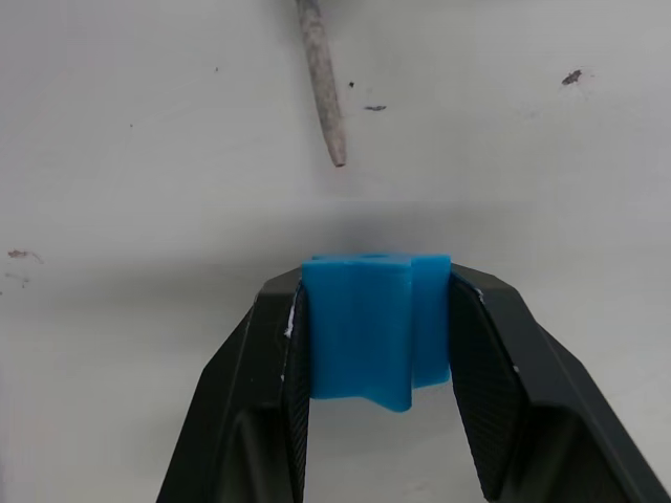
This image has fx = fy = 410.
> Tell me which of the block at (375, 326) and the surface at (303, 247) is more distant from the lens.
The surface at (303, 247).
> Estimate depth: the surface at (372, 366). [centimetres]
8.2 centimetres.
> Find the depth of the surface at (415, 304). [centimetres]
8.5 centimetres.
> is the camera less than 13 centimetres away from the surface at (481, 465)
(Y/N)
Y.
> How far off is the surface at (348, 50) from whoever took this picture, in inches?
4.5 inches.
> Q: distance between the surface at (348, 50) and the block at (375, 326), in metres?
0.078 metres.
